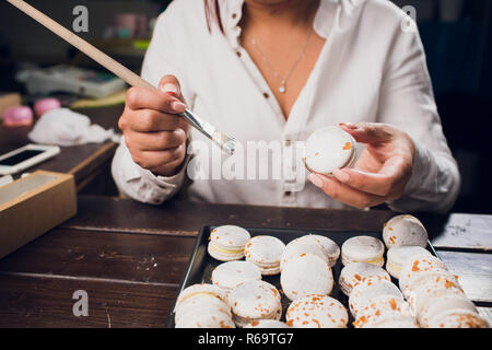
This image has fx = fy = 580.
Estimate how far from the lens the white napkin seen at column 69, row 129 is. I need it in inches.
33.1
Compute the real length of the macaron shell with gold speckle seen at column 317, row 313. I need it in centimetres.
4.8
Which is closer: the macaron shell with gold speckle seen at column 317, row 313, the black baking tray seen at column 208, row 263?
macaron shell with gold speckle
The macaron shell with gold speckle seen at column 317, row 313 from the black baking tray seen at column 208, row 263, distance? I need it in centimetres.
13.1
